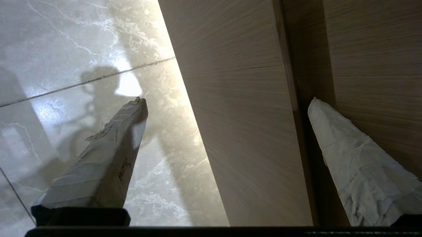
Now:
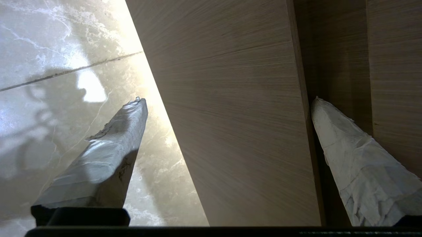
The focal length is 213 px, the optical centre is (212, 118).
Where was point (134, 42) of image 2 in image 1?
[170, 49]
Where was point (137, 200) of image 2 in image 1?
[166, 192]
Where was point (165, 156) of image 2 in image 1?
[192, 153]
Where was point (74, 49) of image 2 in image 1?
[119, 55]
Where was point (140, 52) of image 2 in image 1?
[174, 57]
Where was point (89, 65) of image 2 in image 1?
[130, 68]
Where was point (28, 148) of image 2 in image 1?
[79, 138]
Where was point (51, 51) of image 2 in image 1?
[101, 56]
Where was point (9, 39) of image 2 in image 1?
[71, 47]
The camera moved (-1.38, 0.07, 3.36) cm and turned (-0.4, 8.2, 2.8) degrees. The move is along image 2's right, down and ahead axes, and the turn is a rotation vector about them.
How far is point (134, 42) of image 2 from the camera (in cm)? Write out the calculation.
Same point in image 1: (170, 49)
Lens distortion: small
With the camera's turn undone = (170, 49) rotated by (0.4, -8.2, -2.8) degrees = (133, 47)
Parallax in y = 47 − 42 = 5 px, too small to triangulate
Estimated depth ≈ 50.1 cm
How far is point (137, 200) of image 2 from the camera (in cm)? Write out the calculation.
Same point in image 1: (166, 192)
Lens distortion: small
With the camera's turn undone = (166, 192) rotated by (0.4, -8.2, -2.8) degrees = (137, 196)
Parallax in y = 196 − 200 = -4 px, too small to triangulate
Estimated depth ≈ 55.4 cm
